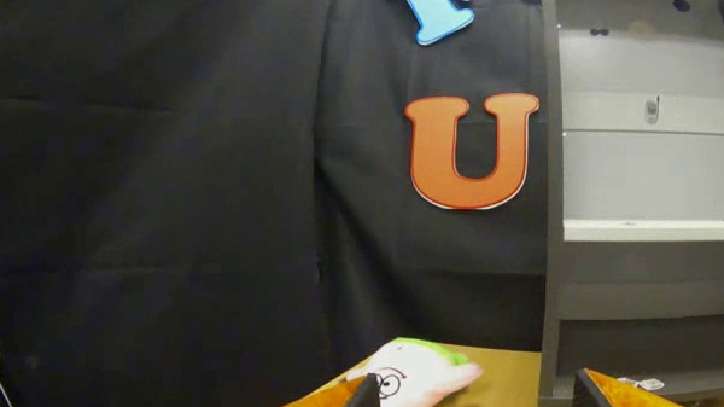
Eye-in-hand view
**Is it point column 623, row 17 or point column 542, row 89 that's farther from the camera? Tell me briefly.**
Point column 542, row 89 lies farther out.

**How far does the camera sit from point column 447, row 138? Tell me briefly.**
About 86.1 cm from the camera.

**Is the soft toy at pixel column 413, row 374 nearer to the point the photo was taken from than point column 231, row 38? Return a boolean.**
true

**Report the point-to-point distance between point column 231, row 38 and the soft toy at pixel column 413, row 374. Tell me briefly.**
That's roughly 90.3 cm.

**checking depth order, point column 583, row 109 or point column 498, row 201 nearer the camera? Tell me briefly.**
That's point column 583, row 109.

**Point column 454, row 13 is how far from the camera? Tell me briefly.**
Maybe 89.3 cm.

